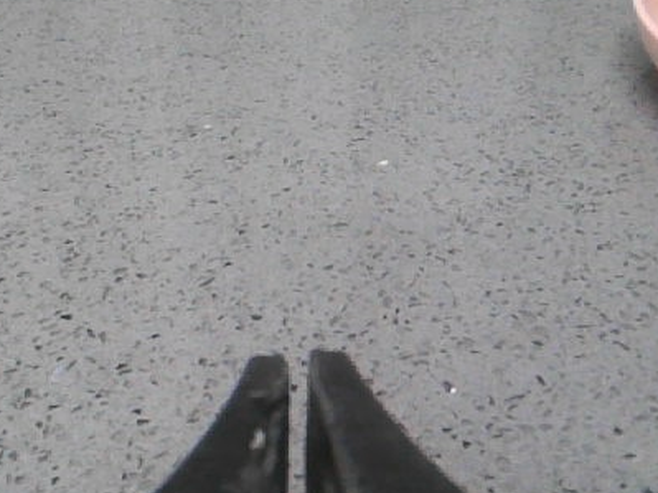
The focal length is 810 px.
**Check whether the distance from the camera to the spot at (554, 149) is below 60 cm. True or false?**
true

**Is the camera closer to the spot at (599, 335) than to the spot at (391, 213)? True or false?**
true

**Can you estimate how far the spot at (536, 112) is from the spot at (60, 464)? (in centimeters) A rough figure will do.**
20 cm

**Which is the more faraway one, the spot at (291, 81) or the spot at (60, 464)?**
the spot at (291, 81)

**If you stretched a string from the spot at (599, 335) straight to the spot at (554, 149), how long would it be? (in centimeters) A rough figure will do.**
9 cm

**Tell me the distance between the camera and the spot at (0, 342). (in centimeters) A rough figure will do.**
19 cm

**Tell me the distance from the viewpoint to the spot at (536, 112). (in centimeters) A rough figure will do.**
29 cm

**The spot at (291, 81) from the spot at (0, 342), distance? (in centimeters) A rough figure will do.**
16 cm

